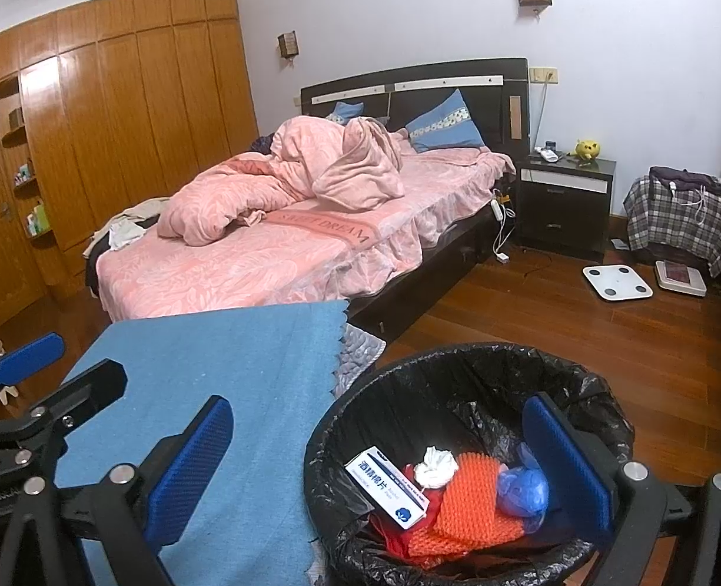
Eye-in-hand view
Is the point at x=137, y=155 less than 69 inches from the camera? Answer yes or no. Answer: no
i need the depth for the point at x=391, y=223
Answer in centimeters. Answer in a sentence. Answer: Relative to the camera, the point at x=391, y=223 sits at a depth of 119.4 centimeters.
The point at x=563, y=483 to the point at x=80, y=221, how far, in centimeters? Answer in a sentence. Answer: The vector from the point at x=563, y=483 to the point at x=80, y=221 has a length of 344.9 centimeters.
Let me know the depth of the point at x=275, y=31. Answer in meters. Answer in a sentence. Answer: The estimated depth of the point at x=275, y=31 from the camera is 2.694 meters.
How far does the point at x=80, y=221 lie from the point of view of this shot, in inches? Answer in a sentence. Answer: The camera is separated from the point at x=80, y=221 by 94.1 inches.
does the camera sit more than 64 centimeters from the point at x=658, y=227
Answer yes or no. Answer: yes
